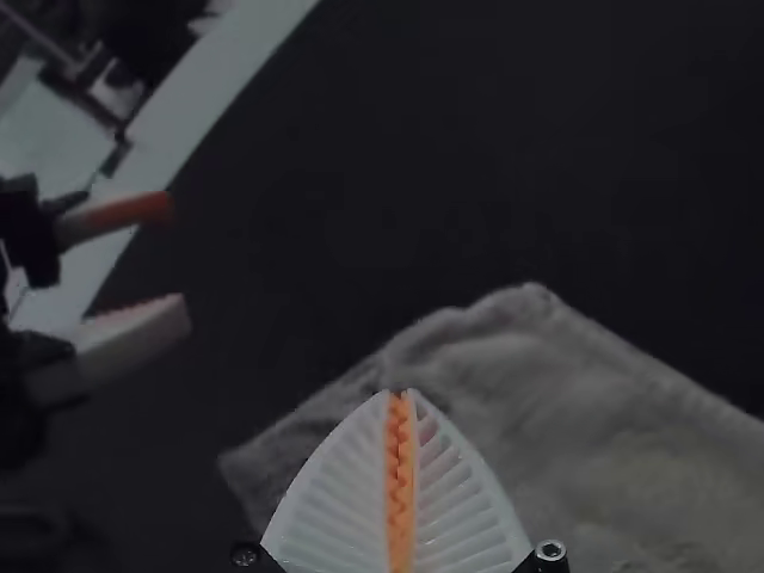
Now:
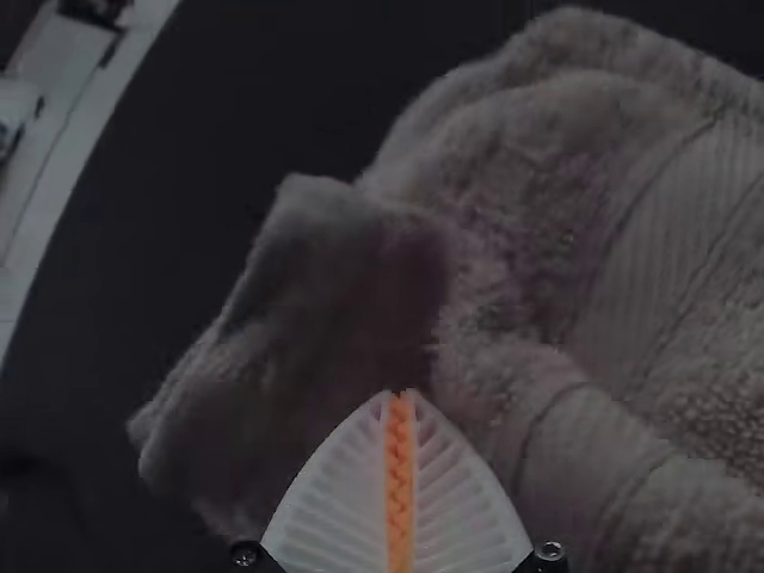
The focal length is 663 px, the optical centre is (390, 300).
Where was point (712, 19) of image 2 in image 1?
[593, 267]
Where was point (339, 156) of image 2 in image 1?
[333, 328]
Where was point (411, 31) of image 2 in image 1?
[388, 237]
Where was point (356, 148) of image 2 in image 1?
[346, 324]
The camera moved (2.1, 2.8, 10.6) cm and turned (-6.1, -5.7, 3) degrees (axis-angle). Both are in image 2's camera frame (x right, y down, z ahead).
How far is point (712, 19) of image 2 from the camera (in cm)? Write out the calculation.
Match in image 1: (593, 267)
Lens distortion: too large to triangulate
Depth by eye ~ 13.4 cm
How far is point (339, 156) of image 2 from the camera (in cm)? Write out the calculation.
Match in image 1: (333, 328)
Lens distortion: small
Without the rotation = (333, 328) rotated by (6.1, 5.7, -3) degrees = (399, 259)
Parallax in y = 259 - 156 = 103 px
Pixels from centre = 259 - 300 = -41 px
Depth = (focal length * move down - pixels from centre * move ahead) / parallax = (663 * 2.8 - (-41) * 10.6) / 103 = (1856.4 - (-434.6)) / 103 = 2291 / 103 = 22.2 cm
